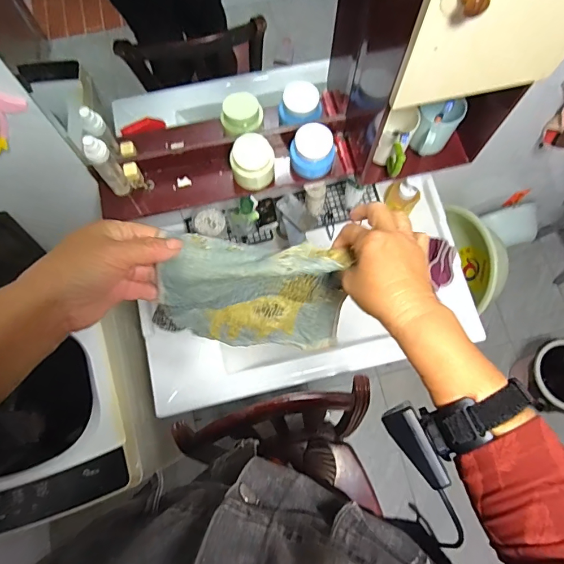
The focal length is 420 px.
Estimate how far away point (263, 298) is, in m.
0.439
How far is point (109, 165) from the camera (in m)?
0.739
